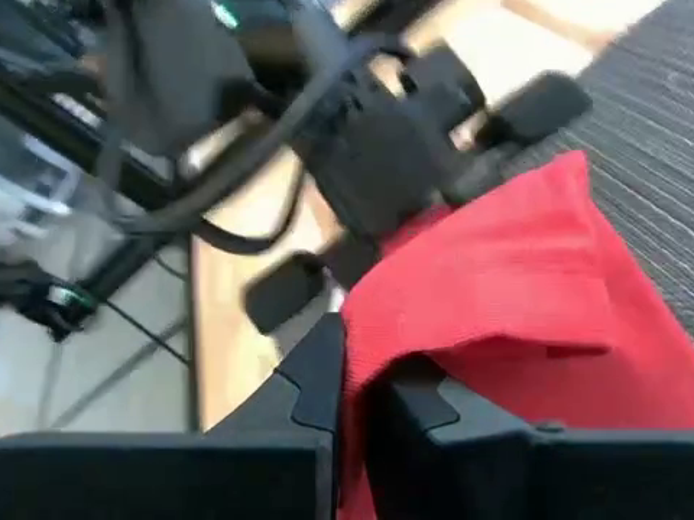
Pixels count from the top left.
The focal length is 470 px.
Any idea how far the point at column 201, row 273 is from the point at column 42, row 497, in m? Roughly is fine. About 0.49m.
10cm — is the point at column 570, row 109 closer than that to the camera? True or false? False
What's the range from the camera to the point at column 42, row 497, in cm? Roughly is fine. Depth: 3cm.
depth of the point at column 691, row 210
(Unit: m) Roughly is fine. I'd say 0.24m.
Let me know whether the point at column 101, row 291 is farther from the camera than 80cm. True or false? False
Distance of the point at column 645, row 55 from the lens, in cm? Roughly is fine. Looks like 30cm.
